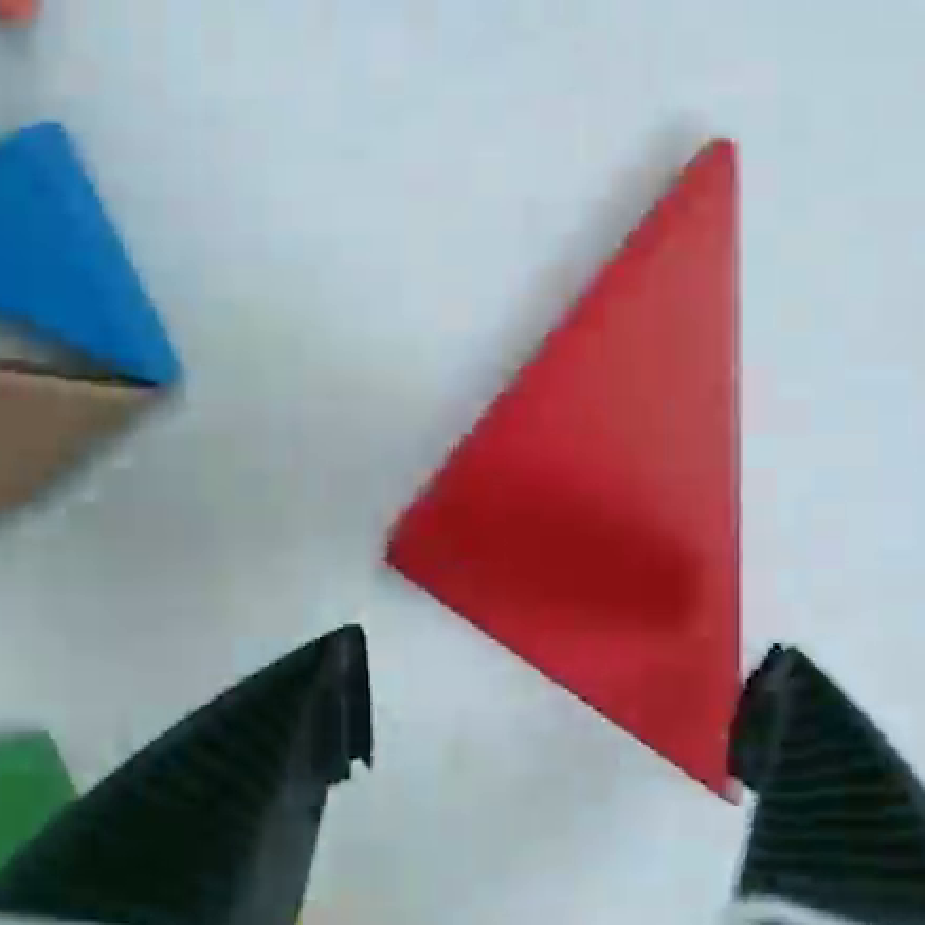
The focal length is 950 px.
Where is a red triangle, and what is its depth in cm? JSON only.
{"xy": [617, 481], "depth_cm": 13.7}
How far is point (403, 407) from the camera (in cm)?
13.5
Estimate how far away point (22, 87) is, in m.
0.120
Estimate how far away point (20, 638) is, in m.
0.151
